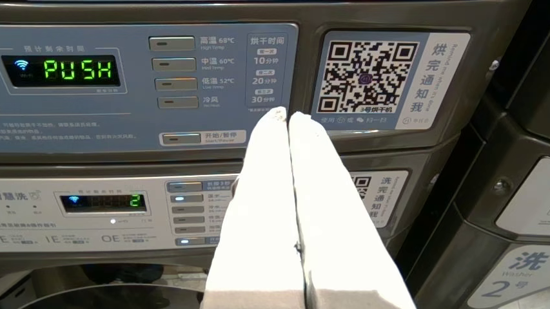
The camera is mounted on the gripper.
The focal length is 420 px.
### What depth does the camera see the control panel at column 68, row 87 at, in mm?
That's 268 millimeters.

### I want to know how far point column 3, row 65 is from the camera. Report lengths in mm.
252 millimeters.

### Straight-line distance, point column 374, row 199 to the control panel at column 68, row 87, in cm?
roughly 28.2 centimeters

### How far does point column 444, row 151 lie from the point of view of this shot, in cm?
38.3 centimeters.

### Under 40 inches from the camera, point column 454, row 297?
yes

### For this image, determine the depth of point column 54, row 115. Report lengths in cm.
Somewhere near 28.2 centimeters.

